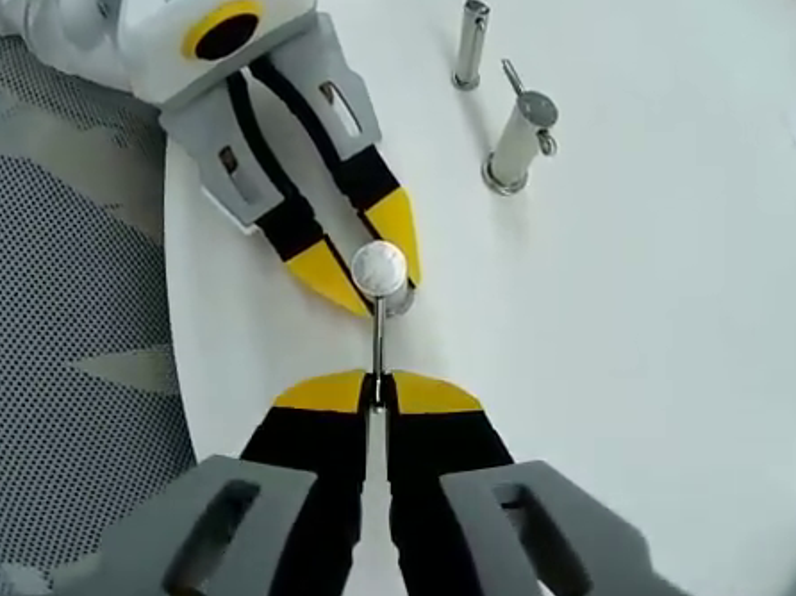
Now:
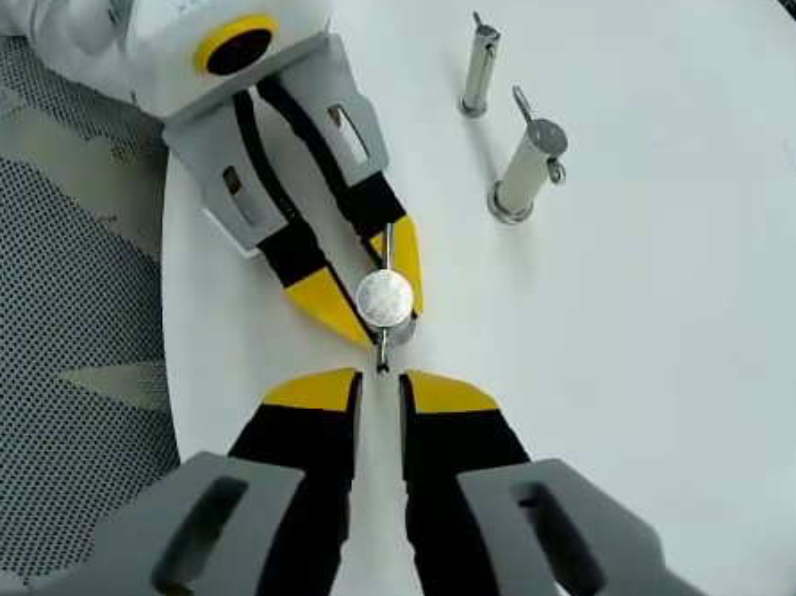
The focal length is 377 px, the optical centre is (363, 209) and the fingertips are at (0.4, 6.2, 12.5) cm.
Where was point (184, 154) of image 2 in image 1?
[181, 137]
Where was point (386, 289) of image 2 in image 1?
[380, 260]
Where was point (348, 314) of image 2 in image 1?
[346, 285]
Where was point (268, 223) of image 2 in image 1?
[265, 200]
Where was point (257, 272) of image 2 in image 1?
[257, 247]
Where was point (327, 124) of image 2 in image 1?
[319, 100]
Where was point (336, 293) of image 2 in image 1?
[334, 265]
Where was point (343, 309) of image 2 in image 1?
[341, 280]
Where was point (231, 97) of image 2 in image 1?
[224, 79]
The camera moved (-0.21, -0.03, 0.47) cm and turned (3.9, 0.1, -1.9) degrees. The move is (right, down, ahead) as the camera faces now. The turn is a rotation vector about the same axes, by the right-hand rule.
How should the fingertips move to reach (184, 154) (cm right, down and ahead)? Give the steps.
Same point in image 1: (181, 137)
Lens distortion: too large to triangulate
Depth by eye ≈ 14.0 cm
Right of the camera ≈ -7.3 cm
Down from the camera ≈ -2.2 cm
From the fingertips = (right, down, depth) - fingertips = (-7.3, -2.2, 14.0) - (0.4, 6.2, 12.5) = (-7.7, -8.4, 1.5) cm
Between the fingers? no
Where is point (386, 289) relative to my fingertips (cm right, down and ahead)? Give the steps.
Same point in image 1: (380, 260)
Lens distortion: small
Corrected for the turn = (380, 260) rotated by (-3.9, -0.1, 1.9) degrees = (377, 287)
Parallax in x = 377 - 386 = -9 px, too small to triangulate
Depth by eye ≈ 12.2 cm
Right of the camera = (x - centre x) · depth / focal length = (386 - 363) · 12.2 / 377 = 0.7 cm
Down from the camera = (y - centre y) · depth / focal length = (289 - 209) · 12.2 / 377 = 2.6 cm
From the fingertips = (right, down, depth) - fingertips = (0.7, 2.6, 12.2) - (0.4, 6.2, 12.5) = (0.3, -3.6, -0.3) cm
Between the fingers? no
